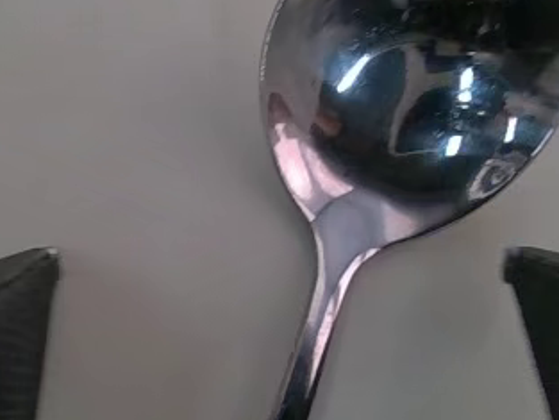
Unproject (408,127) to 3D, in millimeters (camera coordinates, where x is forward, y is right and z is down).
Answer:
(108, 19, -12)

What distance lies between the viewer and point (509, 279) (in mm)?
106

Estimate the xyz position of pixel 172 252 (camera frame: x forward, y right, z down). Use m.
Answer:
(0.109, -0.017, 0.007)

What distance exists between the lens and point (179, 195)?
113 mm

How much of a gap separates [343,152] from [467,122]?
0.059 ft

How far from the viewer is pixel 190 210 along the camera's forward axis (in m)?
0.112

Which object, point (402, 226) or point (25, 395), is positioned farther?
point (402, 226)

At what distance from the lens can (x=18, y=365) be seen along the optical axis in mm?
80

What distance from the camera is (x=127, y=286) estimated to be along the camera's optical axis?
106mm

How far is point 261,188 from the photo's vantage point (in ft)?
0.381

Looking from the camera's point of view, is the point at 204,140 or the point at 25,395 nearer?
the point at 25,395

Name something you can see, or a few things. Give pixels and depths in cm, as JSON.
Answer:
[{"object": "metal spoon", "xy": [424, 50], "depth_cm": 10.8}]

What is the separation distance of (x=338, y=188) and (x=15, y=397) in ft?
0.182

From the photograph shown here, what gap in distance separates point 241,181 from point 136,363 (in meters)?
0.034

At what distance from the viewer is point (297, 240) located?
0.375 feet

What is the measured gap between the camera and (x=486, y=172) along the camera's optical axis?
4.24 inches

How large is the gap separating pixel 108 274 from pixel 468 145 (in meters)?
0.057
